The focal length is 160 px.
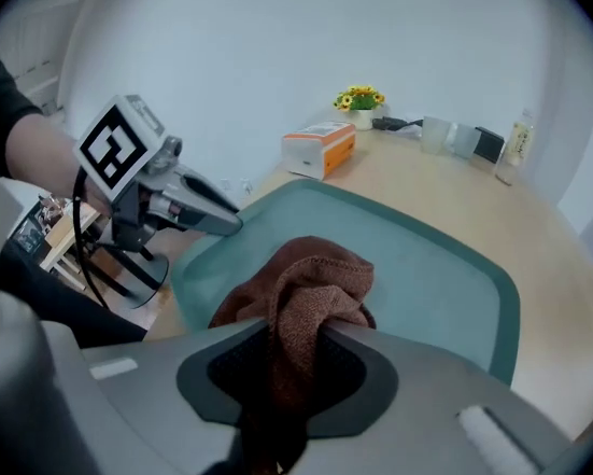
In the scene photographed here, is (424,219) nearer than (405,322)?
No

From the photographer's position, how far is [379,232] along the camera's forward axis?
0.602 feet

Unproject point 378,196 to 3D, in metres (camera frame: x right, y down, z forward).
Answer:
(0.129, -0.064, 0.237)

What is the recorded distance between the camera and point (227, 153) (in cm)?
102.6

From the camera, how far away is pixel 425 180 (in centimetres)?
26.2

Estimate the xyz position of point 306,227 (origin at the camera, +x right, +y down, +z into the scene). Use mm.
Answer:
(12, -12, 204)

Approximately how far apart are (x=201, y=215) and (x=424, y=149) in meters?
0.560

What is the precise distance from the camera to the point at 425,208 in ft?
0.679

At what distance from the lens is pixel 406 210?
20.8cm

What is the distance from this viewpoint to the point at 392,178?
0.895ft

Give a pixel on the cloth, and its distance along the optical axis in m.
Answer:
(310,279), 0.106 m

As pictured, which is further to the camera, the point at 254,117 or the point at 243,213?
the point at 254,117

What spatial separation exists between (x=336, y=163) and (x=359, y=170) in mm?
50

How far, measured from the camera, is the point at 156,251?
1.353 m

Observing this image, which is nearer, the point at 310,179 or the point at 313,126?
the point at 310,179

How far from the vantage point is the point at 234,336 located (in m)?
0.069

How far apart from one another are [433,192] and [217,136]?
122.3cm

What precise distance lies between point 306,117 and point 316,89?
0.149 m
